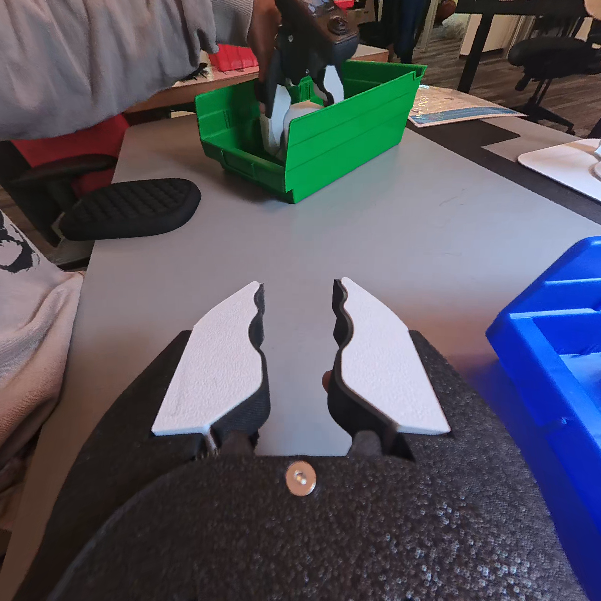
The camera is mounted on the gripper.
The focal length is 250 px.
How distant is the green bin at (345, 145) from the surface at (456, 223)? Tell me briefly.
About 18.2 centimeters.
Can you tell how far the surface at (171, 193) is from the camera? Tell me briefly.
Roughly 36.3 centimeters from the viewpoint.
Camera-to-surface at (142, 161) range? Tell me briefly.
49.6 centimeters from the camera.
